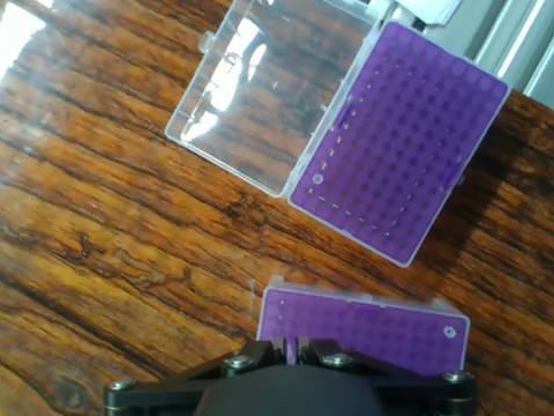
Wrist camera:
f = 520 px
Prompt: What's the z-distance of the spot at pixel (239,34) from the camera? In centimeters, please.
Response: approximately 33.8 cm

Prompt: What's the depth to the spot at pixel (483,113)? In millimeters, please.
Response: approximately 295 mm

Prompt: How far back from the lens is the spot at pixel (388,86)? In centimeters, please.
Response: approximately 29.7 cm

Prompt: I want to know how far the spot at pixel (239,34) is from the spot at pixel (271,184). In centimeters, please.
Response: approximately 9.9 cm

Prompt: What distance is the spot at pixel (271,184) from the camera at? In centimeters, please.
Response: approximately 34.7 cm

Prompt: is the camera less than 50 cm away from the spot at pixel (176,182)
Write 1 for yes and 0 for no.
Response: 1

